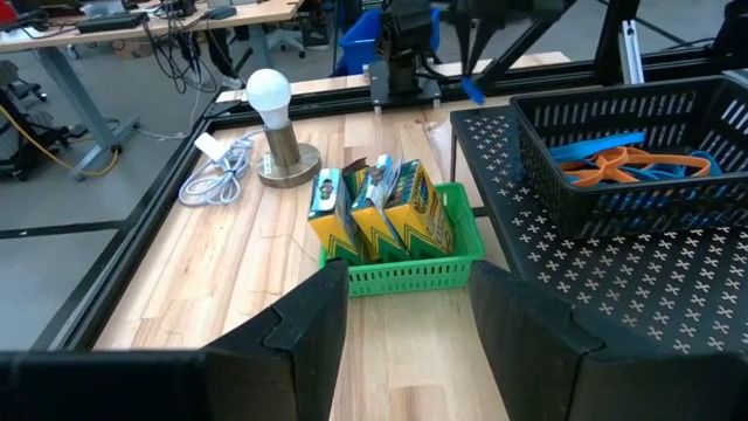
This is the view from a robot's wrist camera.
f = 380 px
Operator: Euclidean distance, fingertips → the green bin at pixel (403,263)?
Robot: 9.6 inches
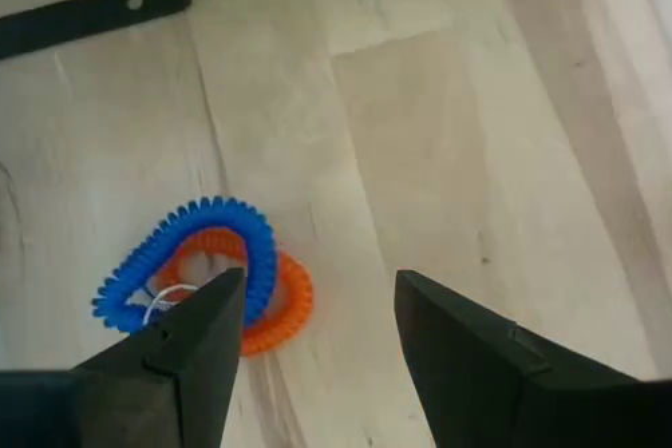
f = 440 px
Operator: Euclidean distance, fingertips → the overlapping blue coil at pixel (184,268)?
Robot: 2.5 inches
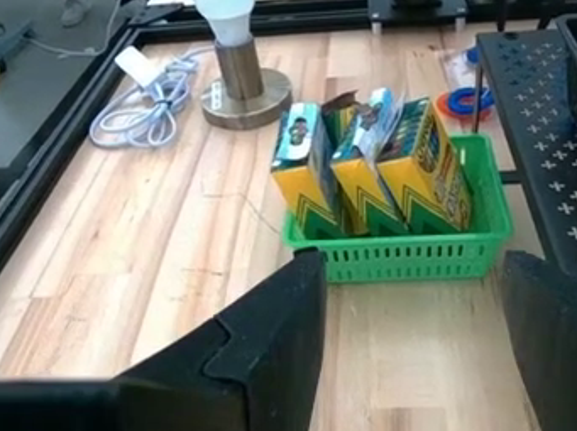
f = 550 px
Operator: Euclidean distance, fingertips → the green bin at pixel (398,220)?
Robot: 10.7 inches
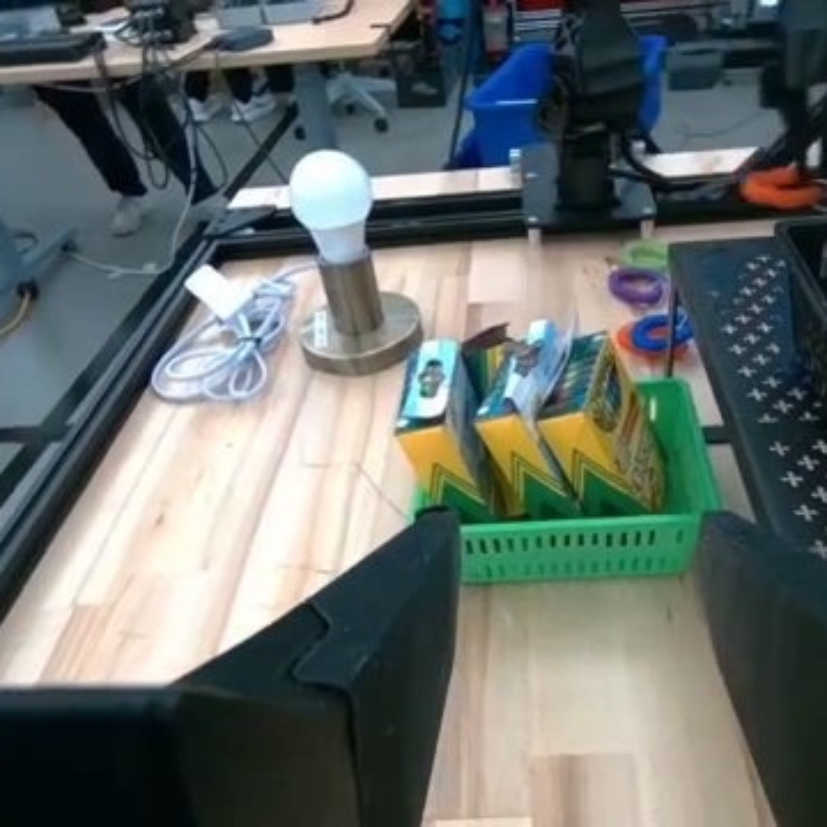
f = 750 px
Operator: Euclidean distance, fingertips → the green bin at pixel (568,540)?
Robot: 10.7 inches
